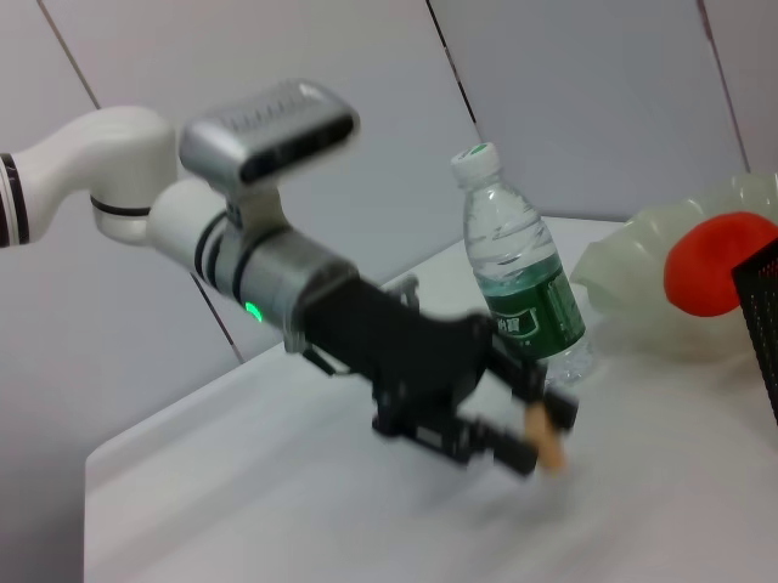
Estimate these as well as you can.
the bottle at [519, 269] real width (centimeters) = 5.9
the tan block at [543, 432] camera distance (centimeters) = 39.0
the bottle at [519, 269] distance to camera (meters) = 0.494
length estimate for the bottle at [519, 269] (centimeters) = 17.9
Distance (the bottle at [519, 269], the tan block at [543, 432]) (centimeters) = 13.8
